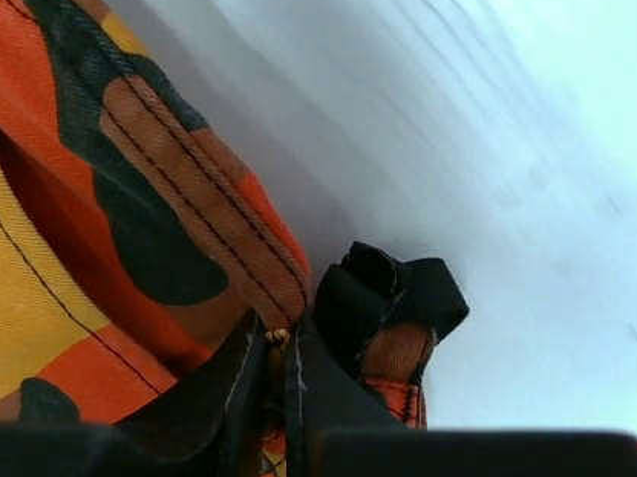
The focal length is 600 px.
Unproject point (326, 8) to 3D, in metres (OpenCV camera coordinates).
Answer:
(0.002, -0.049, 0.130)

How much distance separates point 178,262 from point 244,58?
0.048 metres

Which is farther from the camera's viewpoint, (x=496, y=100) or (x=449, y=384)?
(x=449, y=384)

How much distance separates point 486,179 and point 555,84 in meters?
0.027

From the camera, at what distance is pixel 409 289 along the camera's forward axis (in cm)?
14.3

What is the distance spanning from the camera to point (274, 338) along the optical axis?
13.1 centimetres

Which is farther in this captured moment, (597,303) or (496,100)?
(597,303)

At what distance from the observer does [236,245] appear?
4.98 inches

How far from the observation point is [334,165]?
14.7 cm

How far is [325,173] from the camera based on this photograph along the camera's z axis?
5.82 inches

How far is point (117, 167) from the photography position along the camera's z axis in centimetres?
12.3

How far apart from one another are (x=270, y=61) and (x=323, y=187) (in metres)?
0.033

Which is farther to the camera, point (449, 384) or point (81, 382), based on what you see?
point (449, 384)

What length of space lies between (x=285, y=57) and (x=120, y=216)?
5.1 cm

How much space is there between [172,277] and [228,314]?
16 mm

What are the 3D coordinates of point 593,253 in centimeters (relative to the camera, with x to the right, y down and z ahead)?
(7.4, 0.4, 16.1)

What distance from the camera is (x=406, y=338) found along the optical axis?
0.479ft

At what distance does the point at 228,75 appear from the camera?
5.35 inches

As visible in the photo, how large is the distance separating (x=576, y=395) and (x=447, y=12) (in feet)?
0.405

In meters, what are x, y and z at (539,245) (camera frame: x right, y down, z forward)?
(0.059, 0.002, 0.160)

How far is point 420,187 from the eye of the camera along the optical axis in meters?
0.151
